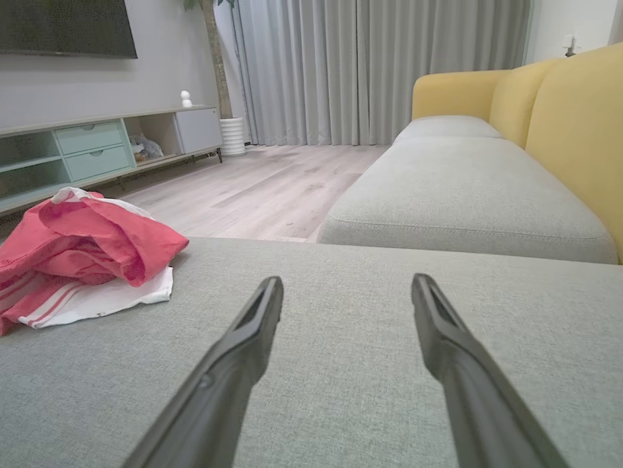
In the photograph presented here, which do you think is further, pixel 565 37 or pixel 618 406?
pixel 565 37

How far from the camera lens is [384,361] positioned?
0.226m

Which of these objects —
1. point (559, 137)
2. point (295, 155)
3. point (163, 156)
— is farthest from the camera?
point (295, 155)

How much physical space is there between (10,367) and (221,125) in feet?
10.841

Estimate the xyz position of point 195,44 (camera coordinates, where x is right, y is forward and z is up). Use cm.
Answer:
(-109.0, 326.8, 179.0)

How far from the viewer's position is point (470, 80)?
2.440 meters

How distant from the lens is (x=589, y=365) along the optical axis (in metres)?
0.202

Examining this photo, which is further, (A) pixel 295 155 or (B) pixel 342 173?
(A) pixel 295 155

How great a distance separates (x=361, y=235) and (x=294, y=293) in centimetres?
33.0

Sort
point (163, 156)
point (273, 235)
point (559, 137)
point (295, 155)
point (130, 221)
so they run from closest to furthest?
point (130, 221) < point (559, 137) < point (273, 235) < point (163, 156) < point (295, 155)

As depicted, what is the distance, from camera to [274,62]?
3741 millimetres

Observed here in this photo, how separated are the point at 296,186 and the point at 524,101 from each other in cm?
138.3

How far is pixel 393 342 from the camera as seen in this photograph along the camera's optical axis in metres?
0.242

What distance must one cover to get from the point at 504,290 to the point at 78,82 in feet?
9.424

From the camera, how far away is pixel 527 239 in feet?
1.705

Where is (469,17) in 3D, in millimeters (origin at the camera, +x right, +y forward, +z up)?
(1456, 2936, 2002)

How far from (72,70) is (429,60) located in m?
2.942

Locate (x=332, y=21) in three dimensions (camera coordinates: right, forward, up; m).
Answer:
(0.220, 3.377, 2.147)

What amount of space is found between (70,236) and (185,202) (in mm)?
1818

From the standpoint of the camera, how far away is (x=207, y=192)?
7.339 feet

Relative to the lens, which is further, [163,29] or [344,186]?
[163,29]

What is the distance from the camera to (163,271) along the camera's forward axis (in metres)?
0.373

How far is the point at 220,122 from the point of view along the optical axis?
327.3 cm
